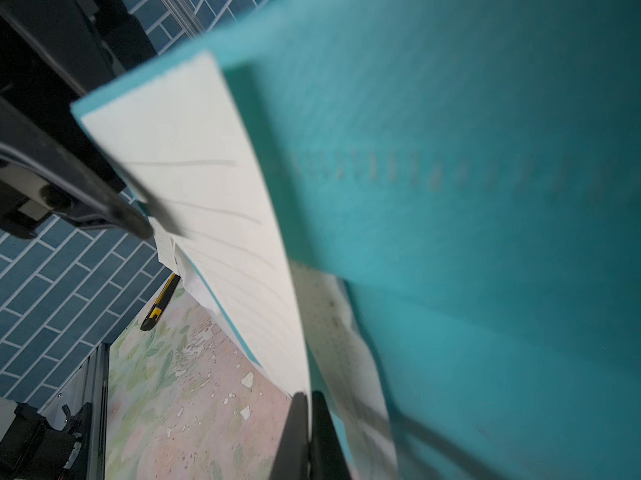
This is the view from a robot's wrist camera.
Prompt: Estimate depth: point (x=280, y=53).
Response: Roughly 41 millimetres.

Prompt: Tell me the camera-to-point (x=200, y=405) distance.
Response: Roughly 347 millimetres.

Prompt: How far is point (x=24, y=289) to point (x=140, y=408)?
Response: Roughly 451 millimetres.

